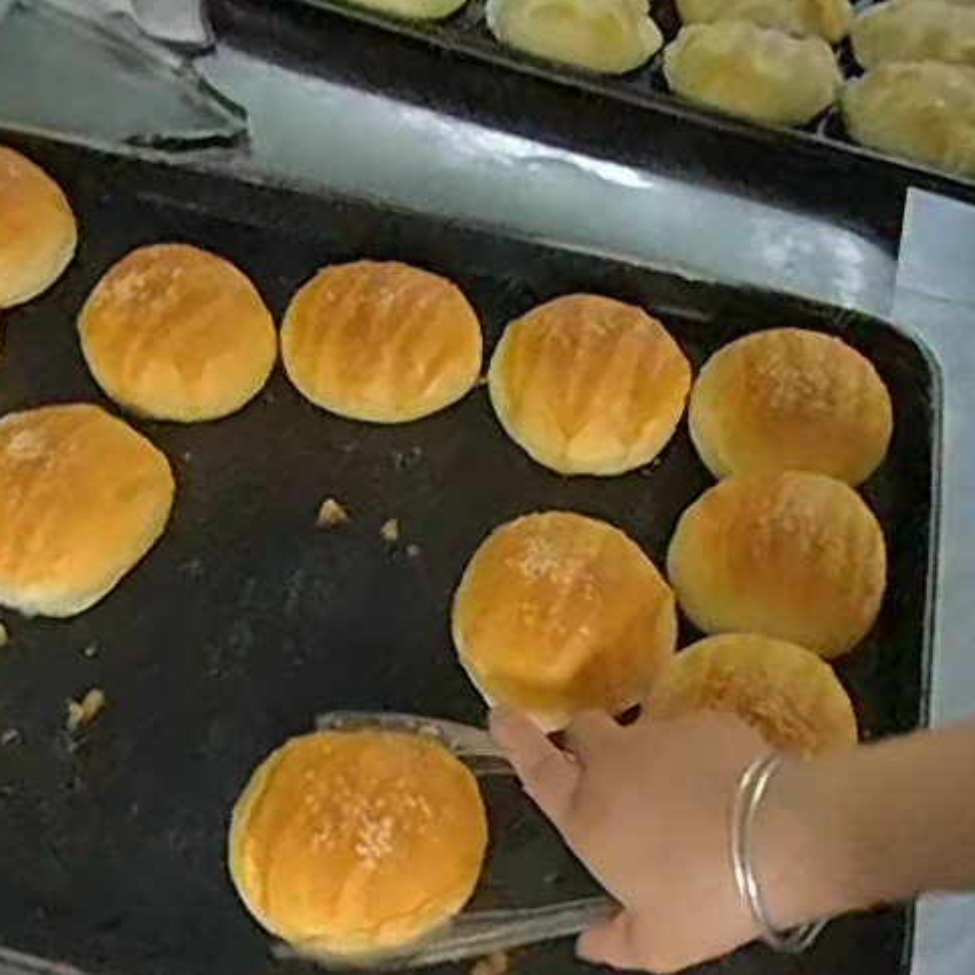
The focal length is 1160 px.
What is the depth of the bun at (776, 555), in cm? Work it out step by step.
Edges: (666, 566), (887, 566)
Physical span ≈ 10.3 cm
Span in pixels = 887 - 666 = 221 px
Depth = focal length · physical span / span in pixels = 1160 · 10.3 / 221 = 54.1 cm
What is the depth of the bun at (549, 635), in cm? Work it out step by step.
Edges: (450, 624), (678, 625)
Physical span ≈ 10.4 cm
Span in pixels = √((678 - 450)² + (625 - 624)²) = 228 px
Depth = focal length · physical span / span in pixels = 1160 · 10.4 / 228 = 52.9 cm
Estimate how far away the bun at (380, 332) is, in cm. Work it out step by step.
Edges: (279, 342), (483, 342)
Physical span ≈ 10.3 cm
Span in pixels = 483 - 279 = 204 px
Depth = focal length · physical span / span in pixels = 1160 · 10.3 / 204 = 58.6 cm
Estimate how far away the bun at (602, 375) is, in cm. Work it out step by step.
Edges: (486, 382), (692, 382)
Physical span ≈ 10.5 cm
Span in pixels = 692 - 486 = 206 px
Depth = focal length · physical span / span in pixels = 1160 · 10.5 / 206 = 59.1 cm
